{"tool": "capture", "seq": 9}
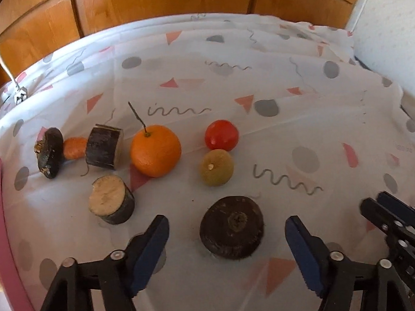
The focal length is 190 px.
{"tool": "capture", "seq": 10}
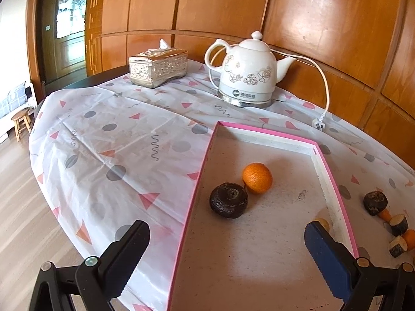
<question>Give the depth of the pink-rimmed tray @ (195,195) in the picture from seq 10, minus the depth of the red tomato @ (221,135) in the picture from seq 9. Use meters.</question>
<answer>0.044 m</answer>
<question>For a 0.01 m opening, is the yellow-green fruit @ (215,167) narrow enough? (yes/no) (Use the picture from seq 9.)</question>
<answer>no</answer>
